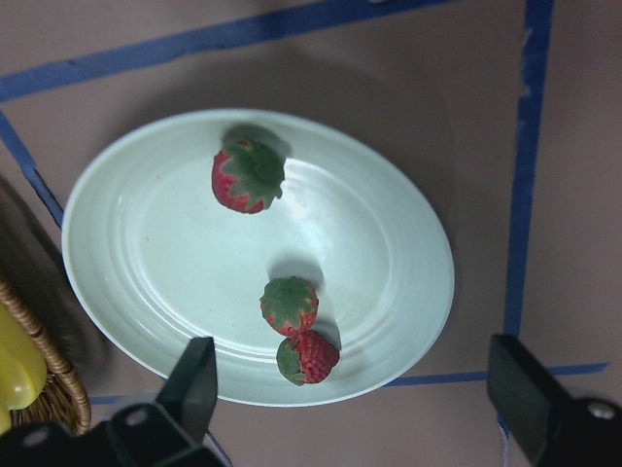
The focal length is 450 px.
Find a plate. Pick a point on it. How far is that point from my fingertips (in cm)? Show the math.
Where the fingertips would meet: pixel (351, 342), depth: about 15.9 cm
Plate: pixel (167, 267), depth: about 25.2 cm
Forward = object depth - fingertip depth = 25.2 - 15.9 = 9.3 cm
Right of the fingertips: about -9.5 cm
Down from the fingertips: about -1.9 cm
Total distance = sqrt(forward^2 + right^2 + down^2) = sqrt(9.3^2 + (-9.5)^2 + (-1.9)^2) = 13.4 cm
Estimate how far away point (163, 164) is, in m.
0.206
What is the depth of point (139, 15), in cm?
17.7
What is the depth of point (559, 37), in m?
0.172
